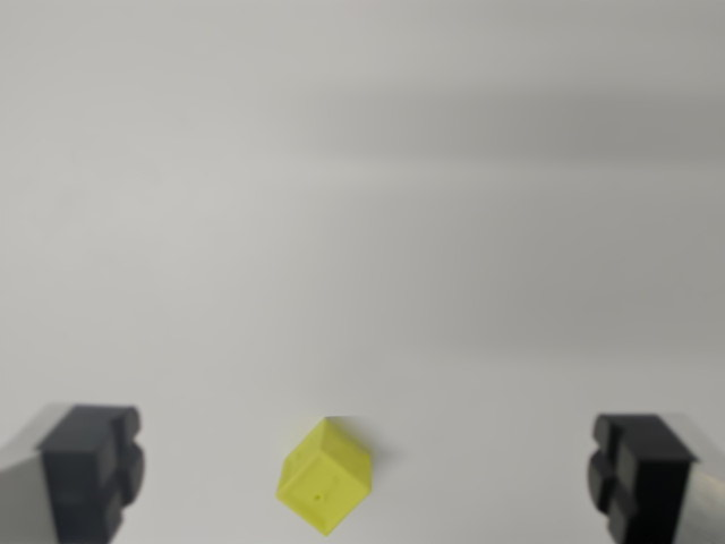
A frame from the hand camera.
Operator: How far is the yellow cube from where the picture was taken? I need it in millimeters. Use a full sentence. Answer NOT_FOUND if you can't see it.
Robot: The yellow cube has a depth from the camera of 451 millimeters.
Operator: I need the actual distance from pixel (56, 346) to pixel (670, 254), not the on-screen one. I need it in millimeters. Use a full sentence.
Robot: The real-world distance between pixel (56, 346) and pixel (670, 254) is approximately 510 millimeters.
